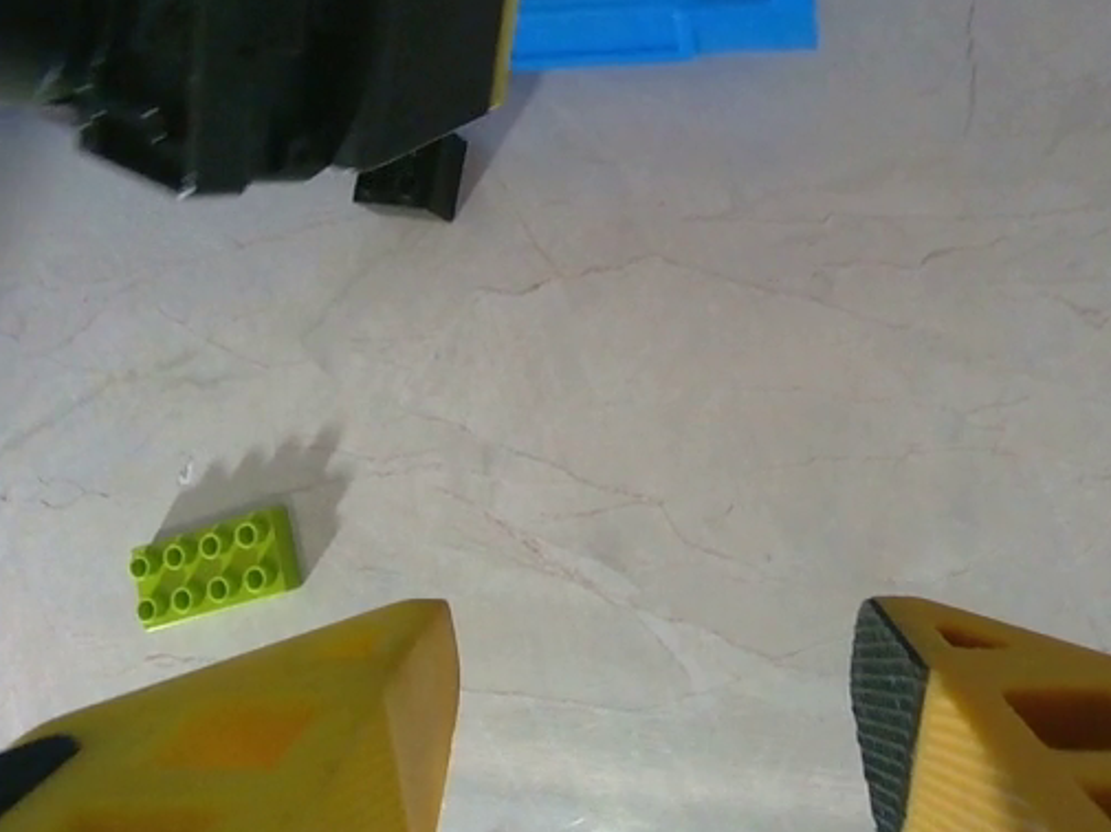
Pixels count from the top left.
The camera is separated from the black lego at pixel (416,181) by 30.5 centimetres.
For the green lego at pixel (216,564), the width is 3.0 centimetres.
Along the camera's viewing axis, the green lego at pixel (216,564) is 32.0 centimetres out.
